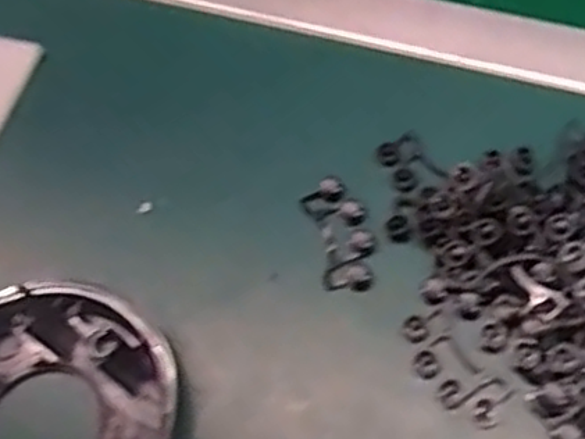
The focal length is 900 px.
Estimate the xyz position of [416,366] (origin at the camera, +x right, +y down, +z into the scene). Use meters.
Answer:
(0.057, 0.067, 0.416)

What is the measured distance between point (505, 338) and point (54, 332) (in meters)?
0.211

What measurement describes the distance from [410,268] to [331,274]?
38 millimetres

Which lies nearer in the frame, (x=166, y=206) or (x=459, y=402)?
(x=459, y=402)

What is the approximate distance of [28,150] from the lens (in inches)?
20.09

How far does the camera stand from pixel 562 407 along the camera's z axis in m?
0.384

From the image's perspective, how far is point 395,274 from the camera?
43.6 cm

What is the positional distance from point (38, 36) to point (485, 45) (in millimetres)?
255

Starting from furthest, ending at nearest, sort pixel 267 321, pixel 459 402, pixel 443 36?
pixel 443 36, pixel 267 321, pixel 459 402

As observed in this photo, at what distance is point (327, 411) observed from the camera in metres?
0.424

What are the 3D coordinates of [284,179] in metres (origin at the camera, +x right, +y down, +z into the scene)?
(-0.004, -0.021, 0.474)

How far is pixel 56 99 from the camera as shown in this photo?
0.520 meters

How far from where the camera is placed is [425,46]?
0.498m

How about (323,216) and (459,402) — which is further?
(323,216)

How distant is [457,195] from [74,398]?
0.660ft

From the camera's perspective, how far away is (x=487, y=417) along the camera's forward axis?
40.0cm

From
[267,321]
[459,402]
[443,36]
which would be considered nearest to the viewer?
[459,402]

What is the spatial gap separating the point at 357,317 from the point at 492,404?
0.076 m

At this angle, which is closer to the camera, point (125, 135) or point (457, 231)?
point (457, 231)

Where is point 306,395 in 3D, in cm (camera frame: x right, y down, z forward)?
(0.8, 8.1, 42.9)

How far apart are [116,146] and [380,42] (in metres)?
0.156

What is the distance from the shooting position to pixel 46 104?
0.519 meters

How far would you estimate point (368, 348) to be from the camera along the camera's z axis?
0.427 meters
